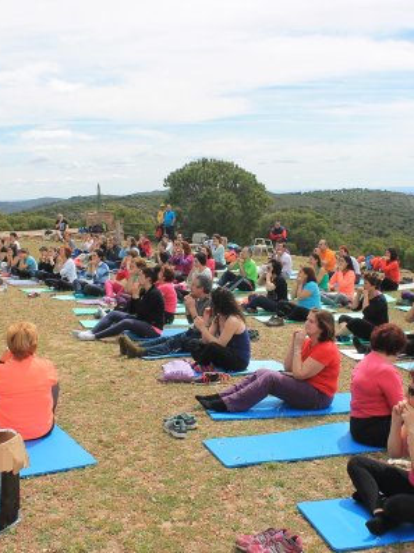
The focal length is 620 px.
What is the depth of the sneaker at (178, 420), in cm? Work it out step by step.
Edges: (163, 421), (197, 421)
Real span across the view ~ 29.3 cm
Span in the image = 197 - 163 = 34 px
Depth = focal length * real span / span in the image = 620 * 29.3 / 34 = 534.3 cm
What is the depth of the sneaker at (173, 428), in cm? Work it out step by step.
Edges: (163, 428), (187, 428)
Real span across the view ~ 20.3 cm
Span in the image = 187 - 163 = 24 px
Depth = focal length * real span / span in the image = 620 * 20.3 / 24 = 524.4 cm
